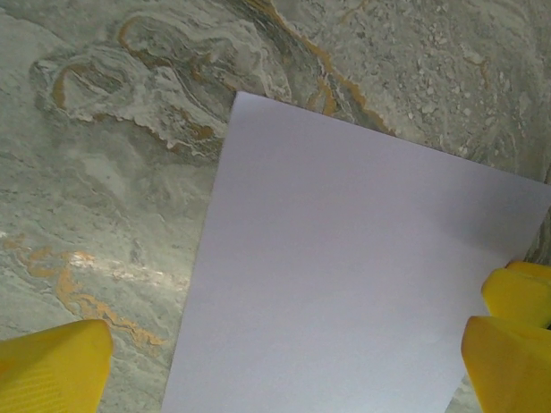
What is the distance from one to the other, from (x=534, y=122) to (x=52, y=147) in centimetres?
21.4

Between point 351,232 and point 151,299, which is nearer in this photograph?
point 151,299

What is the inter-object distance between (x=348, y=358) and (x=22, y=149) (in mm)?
176

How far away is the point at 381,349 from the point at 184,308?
0.116m

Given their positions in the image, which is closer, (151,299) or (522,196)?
(151,299)

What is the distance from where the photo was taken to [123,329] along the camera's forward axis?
14.3cm

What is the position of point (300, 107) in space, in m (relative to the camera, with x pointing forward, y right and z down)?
(0.134, 0.010, -0.038)

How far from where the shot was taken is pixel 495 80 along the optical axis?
158 mm

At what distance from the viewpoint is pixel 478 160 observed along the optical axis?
0.563ft

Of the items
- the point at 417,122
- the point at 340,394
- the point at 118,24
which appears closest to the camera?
the point at 118,24

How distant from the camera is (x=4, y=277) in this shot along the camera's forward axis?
122 millimetres

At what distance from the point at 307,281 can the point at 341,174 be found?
52 mm

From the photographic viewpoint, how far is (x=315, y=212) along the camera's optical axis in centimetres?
15.2

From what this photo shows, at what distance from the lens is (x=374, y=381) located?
206 millimetres

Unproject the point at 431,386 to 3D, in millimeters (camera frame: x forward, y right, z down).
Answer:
(226, 102, 118)

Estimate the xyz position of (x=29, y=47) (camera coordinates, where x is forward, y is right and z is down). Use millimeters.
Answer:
(102, -72, -46)

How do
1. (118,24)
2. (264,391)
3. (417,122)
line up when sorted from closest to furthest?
(118,24)
(417,122)
(264,391)

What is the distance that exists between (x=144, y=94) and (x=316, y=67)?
0.204 feet

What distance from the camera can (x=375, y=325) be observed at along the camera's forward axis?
7.45 inches

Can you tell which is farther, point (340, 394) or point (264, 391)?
point (340, 394)

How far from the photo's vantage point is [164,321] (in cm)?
14.7

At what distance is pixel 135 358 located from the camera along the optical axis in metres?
0.149

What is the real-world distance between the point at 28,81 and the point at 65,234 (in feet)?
0.167
